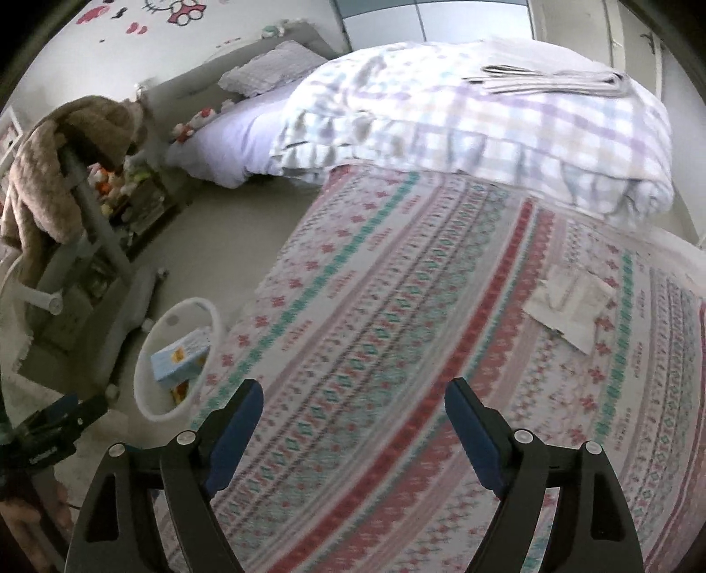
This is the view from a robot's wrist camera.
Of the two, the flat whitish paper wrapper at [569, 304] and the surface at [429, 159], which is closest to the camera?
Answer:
flat whitish paper wrapper at [569, 304]
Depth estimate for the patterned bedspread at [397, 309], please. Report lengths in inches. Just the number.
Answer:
10
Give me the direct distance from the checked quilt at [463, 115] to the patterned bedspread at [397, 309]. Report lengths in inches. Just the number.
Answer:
10
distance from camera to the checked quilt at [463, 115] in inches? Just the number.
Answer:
10
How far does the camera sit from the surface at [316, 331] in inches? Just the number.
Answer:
10
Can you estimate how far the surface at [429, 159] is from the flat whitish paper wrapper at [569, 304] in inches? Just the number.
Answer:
9
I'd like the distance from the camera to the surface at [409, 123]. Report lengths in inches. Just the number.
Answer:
12
